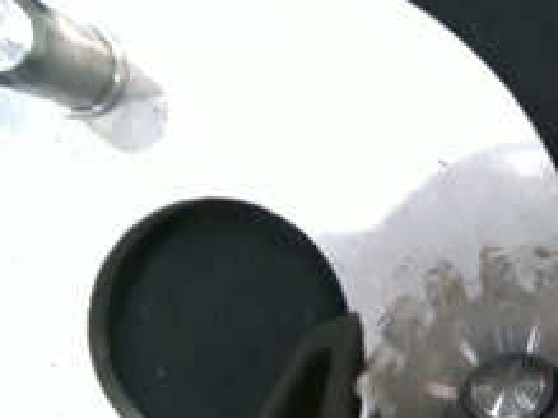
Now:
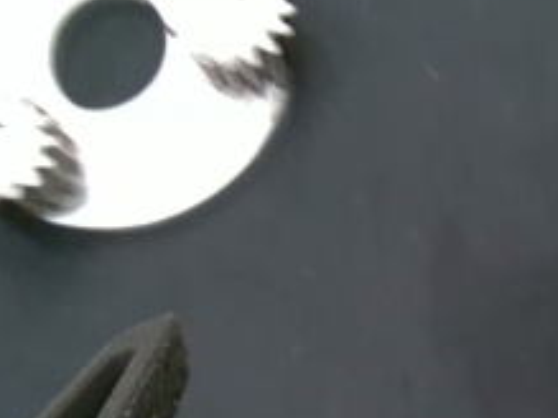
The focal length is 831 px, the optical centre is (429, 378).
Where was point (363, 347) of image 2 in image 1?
out of view
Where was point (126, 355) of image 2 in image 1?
on the gripper
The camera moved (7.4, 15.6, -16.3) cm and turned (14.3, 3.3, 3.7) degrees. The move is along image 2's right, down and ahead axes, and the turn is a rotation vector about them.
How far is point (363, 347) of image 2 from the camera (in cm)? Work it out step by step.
In image 1: out of view, so can't triangulate
Depth: about 30.5 cm
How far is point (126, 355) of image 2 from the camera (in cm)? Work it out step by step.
In image 1: it moves with the camera, so can't triangulate
Depth: about 11.2 cm
